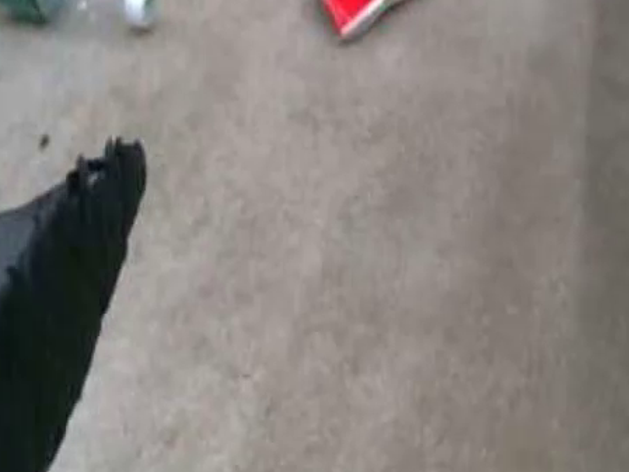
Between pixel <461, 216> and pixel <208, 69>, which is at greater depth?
Pixel <208, 69>.

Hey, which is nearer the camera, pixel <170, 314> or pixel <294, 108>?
Pixel <170, 314>.

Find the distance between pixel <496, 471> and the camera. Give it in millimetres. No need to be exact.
Approximately 373mm.

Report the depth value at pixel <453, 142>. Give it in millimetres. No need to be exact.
Approximately 538mm.

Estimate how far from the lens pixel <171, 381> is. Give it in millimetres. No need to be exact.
Approximately 414mm.

